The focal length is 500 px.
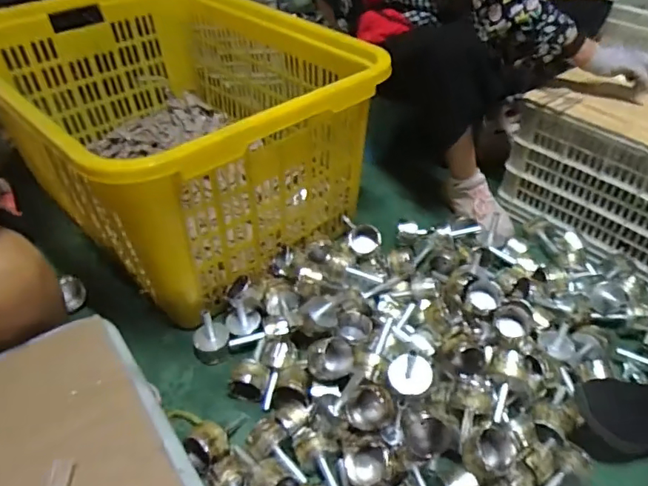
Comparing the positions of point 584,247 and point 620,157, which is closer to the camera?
point 620,157

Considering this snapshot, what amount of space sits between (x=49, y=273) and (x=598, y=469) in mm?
814

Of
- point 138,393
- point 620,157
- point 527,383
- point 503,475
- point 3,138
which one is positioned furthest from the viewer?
point 3,138

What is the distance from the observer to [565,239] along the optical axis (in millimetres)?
1083

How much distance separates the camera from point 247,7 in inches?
44.59

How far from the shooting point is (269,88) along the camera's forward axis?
1.271 metres

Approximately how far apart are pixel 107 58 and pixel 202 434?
3.439ft

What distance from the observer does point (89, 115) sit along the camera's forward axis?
135.6cm

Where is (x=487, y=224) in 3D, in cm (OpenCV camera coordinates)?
(37.5, -4.1, 112.5)

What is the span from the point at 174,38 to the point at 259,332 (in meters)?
0.934

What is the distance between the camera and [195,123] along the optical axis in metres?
1.454

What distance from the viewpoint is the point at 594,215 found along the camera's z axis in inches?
41.47

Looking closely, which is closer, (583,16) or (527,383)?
(527,383)

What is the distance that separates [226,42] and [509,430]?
1.153 metres

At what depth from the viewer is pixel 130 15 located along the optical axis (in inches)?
52.25

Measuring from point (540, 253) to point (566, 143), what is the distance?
252 mm

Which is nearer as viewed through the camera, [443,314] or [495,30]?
[443,314]

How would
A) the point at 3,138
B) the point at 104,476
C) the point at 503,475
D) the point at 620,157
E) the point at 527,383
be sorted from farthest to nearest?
the point at 3,138
the point at 620,157
the point at 527,383
the point at 503,475
the point at 104,476

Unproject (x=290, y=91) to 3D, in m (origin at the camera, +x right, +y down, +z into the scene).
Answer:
(-0.077, -0.361, 1.204)

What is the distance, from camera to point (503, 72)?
111.6 cm

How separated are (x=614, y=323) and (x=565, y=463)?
33.5 cm

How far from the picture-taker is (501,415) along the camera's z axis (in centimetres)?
74.8

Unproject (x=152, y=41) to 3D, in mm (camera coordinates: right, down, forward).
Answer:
(-465, -547, 1398)
